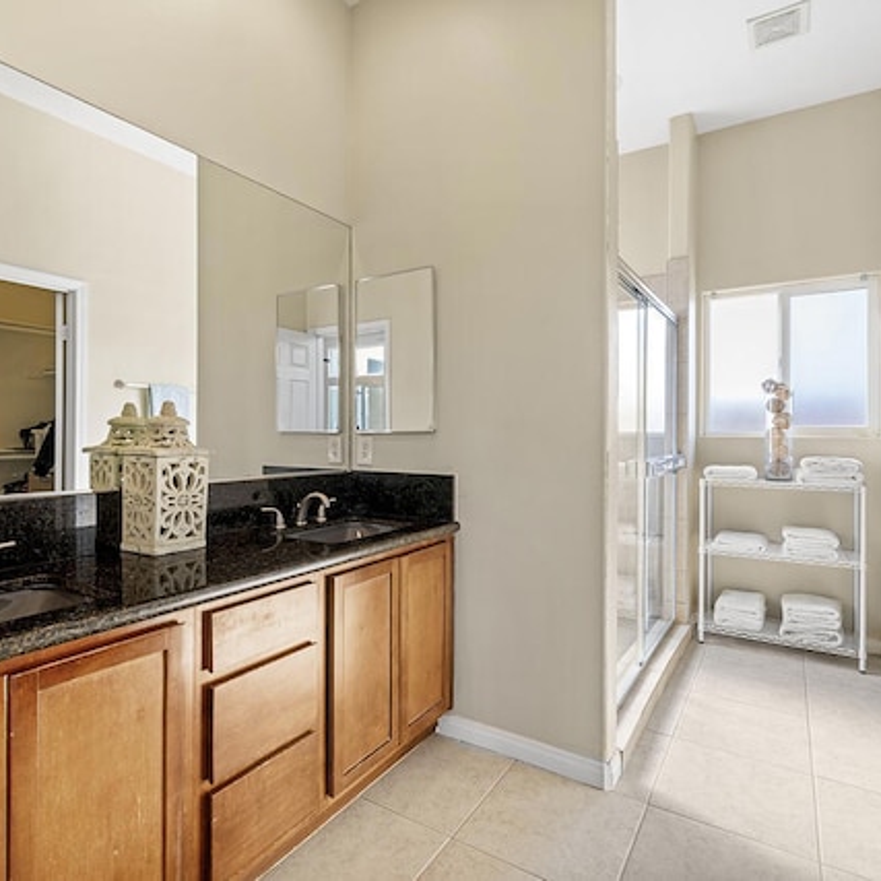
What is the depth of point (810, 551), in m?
3.05
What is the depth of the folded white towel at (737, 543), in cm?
326.0
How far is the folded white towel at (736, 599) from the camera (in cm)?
328.7
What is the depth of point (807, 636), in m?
3.03
